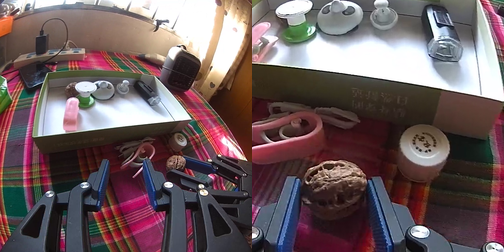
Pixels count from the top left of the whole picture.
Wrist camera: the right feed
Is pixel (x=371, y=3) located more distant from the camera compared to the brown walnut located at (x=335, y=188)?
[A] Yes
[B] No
[A]
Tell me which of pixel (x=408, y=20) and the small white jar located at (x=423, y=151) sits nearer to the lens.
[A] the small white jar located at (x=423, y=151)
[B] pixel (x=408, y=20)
[A]
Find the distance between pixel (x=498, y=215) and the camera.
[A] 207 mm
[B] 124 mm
[B]
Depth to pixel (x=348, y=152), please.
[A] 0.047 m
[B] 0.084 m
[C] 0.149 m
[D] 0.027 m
[C]
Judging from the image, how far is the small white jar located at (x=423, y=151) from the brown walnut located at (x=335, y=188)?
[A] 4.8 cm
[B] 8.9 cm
[A]
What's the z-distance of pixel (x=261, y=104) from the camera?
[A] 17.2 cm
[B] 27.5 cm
[A]
